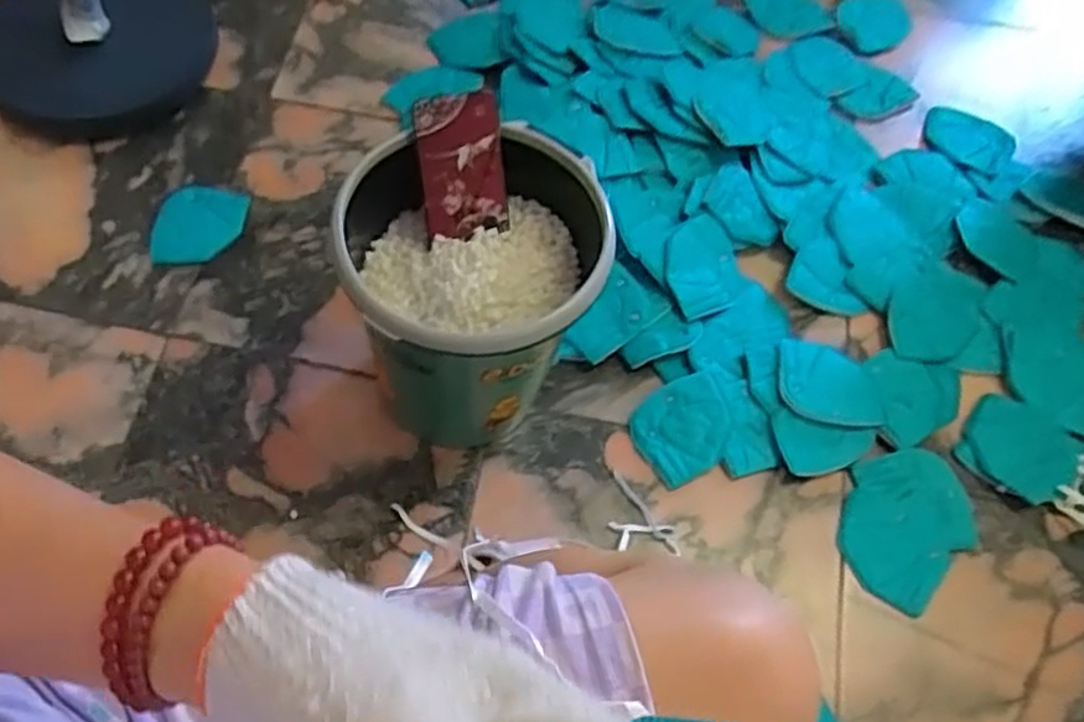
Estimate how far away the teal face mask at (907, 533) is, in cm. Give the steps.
Opposite edges: (912, 449), (912, 617)
Real span ≈ 18.2 cm
Span in the image = 617 - 449 = 168 px
Focal length ≈ 810 px
Distance from the camera = focal length × real span / span in the image = 810 × 18.2 / 168 = 87.8 cm
